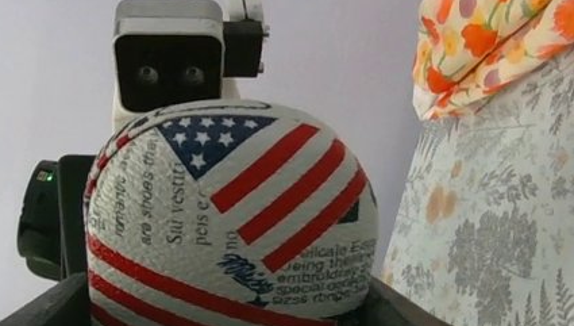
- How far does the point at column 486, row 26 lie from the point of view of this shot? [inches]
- ~21.3 inches
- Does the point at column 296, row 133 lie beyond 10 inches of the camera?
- nope
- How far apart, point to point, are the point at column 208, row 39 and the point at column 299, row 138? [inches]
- ~4.6 inches
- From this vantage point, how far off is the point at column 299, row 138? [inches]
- ~4.4 inches
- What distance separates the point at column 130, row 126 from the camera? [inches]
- ~4.5 inches
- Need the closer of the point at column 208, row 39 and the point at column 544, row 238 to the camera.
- the point at column 208, row 39
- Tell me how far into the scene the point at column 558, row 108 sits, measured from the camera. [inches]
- ~19.1 inches
